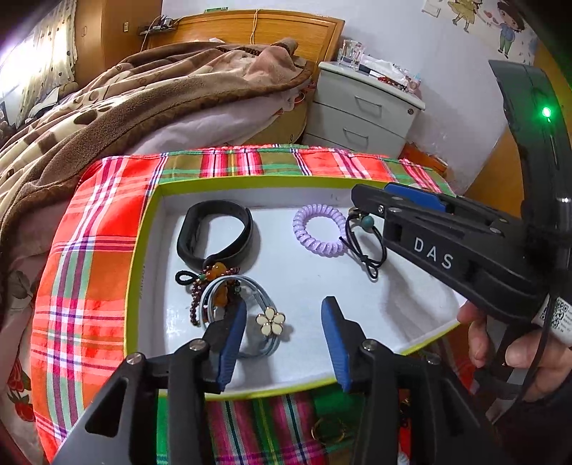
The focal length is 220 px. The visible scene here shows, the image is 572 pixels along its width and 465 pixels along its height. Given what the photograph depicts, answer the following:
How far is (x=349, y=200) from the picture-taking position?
8.15 inches

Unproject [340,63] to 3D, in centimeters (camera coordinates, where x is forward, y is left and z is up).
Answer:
(56.8, -20.7, 65.8)

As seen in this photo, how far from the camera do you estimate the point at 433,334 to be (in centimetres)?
13.4

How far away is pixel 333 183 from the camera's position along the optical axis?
190mm

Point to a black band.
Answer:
(215,233)

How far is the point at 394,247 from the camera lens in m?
0.097

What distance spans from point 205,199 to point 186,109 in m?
0.296

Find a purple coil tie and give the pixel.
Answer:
(318, 231)

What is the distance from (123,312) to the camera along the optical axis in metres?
0.118

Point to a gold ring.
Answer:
(327,433)

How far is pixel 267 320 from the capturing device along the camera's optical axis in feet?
0.394

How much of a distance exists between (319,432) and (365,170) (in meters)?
0.280

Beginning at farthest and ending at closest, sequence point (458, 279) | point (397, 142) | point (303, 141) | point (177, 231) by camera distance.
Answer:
1. point (303, 141)
2. point (397, 142)
3. point (177, 231)
4. point (458, 279)

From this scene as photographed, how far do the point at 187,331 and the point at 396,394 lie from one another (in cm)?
12.0

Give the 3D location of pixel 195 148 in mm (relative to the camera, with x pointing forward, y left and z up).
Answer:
(376, 171, 191)

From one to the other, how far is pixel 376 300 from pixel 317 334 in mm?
57

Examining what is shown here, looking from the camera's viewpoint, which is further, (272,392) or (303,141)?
(303,141)

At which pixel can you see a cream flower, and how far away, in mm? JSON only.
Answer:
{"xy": [271, 322], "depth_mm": 120}

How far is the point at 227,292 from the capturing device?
4.76 inches

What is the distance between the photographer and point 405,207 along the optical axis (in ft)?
0.342

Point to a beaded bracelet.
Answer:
[219,270]

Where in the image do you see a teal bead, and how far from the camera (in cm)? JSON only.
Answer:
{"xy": [367, 222], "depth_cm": 19.1}

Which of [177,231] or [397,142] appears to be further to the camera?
[397,142]
